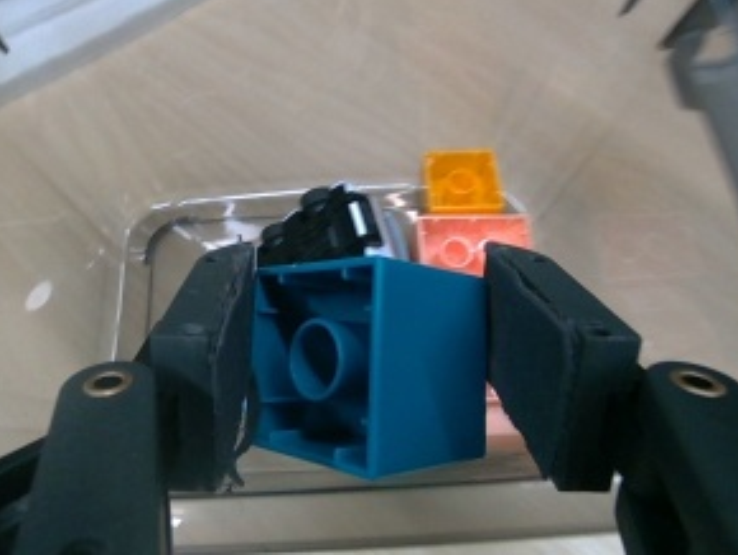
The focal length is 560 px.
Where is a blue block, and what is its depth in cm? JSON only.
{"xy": [370, 329], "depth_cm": 9.0}
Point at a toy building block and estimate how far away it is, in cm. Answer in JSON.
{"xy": [464, 184], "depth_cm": 24.7}
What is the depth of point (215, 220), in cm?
27.0
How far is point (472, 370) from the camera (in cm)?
9.6
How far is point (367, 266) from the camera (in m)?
0.088
